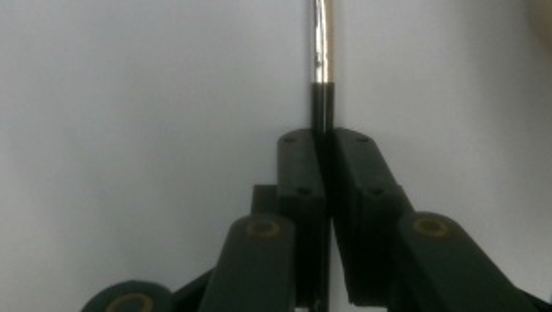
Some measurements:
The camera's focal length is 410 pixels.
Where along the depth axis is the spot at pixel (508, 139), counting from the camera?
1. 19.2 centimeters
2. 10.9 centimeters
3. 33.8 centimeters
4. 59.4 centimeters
2

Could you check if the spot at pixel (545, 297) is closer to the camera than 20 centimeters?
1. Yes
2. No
1

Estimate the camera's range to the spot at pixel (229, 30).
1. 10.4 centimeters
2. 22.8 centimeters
1

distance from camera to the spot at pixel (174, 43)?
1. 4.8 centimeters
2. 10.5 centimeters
2

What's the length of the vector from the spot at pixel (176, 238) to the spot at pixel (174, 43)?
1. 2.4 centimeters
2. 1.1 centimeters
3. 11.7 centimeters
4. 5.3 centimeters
4

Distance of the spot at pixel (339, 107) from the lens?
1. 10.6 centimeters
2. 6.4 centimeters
1

